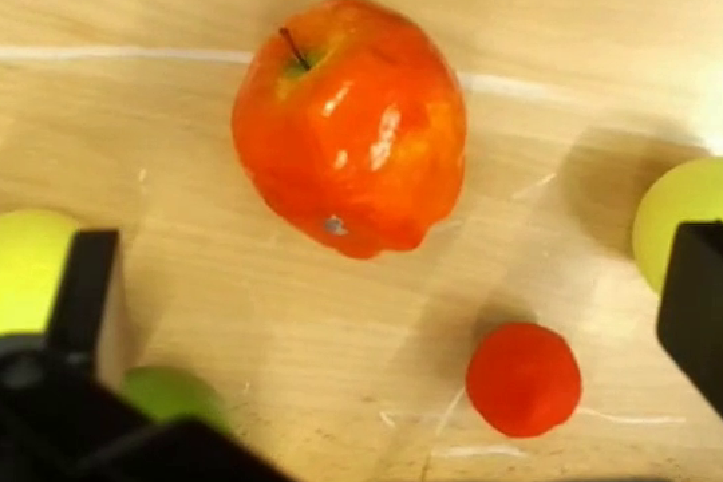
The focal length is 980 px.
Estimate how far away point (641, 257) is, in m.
0.377
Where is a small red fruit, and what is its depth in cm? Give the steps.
Position in the image: (525, 379)
Opposite edges: (494, 330), (552, 429)
Apparent size = √((552 − 494)² + (429 − 330)²) = 115 px
Real size ≈ 4.4 cm
Depth = focal length × real size / apparent size = 980 × 4.4 / 115 = 37.5 cm
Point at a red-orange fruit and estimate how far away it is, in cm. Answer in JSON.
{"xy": [351, 126], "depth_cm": 29.7}
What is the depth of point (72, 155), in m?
0.370
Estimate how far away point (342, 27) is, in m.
0.311
